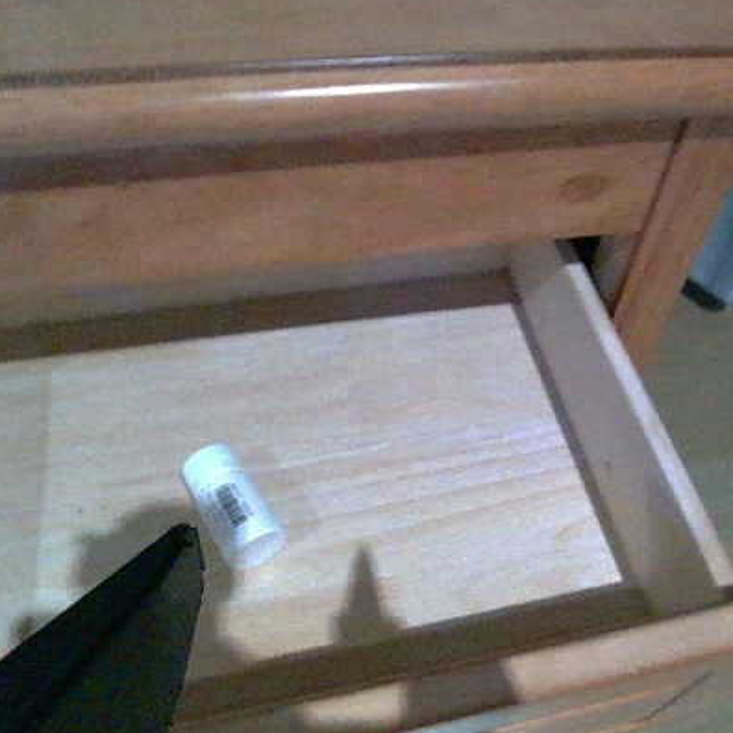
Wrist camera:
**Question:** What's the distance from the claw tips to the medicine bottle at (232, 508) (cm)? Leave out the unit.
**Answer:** 25.8

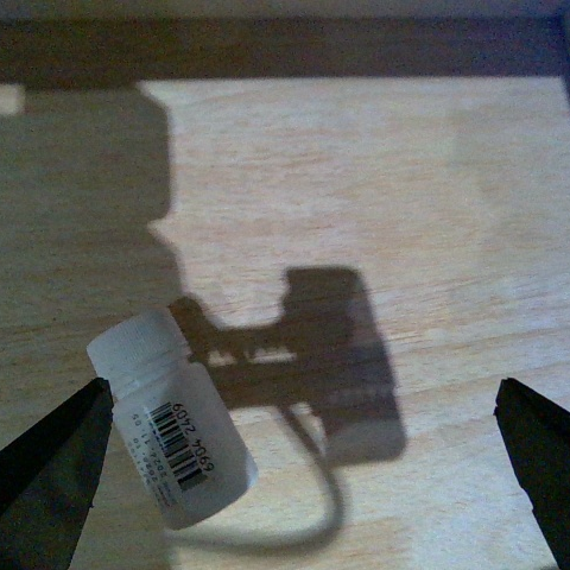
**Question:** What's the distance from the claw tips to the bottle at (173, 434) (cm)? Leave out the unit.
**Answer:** 3.7

